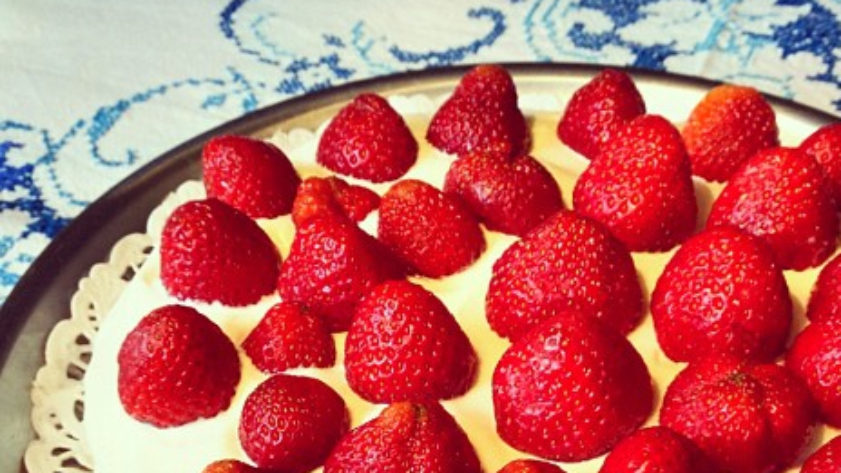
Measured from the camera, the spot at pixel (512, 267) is 54 cm away.
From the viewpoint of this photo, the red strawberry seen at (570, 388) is 51 cm away.
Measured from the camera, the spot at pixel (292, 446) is 51 cm away.
